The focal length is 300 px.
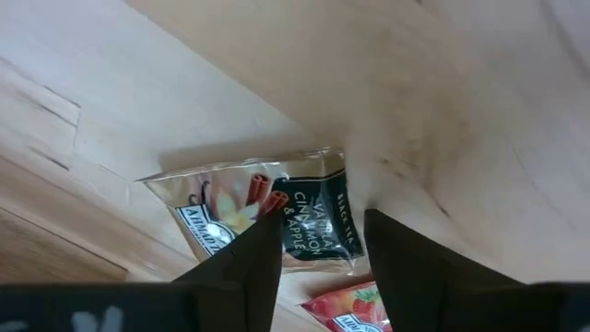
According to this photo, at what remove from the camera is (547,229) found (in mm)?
95

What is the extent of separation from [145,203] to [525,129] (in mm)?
138

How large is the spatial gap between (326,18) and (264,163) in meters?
0.048

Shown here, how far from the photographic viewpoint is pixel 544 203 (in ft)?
0.295

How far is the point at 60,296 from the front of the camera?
0.036 metres

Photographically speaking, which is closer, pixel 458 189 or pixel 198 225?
pixel 458 189

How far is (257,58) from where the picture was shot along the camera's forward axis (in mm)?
81

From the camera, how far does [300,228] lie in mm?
110

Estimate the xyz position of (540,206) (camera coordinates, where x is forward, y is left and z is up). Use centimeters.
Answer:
(9.1, -7.5, -1.2)

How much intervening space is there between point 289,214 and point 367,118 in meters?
0.044

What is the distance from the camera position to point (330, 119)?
0.087 metres

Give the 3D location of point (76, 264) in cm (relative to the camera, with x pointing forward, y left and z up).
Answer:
(16.9, 12.6, -5.5)

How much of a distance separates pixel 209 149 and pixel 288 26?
0.050m

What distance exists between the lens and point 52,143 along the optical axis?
0.117 m

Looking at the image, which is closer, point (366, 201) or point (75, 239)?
point (366, 201)

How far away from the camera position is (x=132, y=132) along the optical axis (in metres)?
0.106

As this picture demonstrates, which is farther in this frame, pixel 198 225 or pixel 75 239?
pixel 75 239
